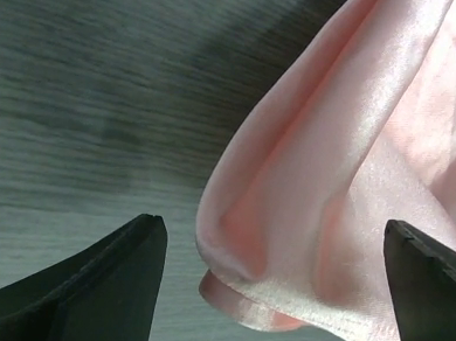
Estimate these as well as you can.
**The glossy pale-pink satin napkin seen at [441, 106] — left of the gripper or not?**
No.

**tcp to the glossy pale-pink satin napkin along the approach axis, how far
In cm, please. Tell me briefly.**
About 8.0 cm along the axis.

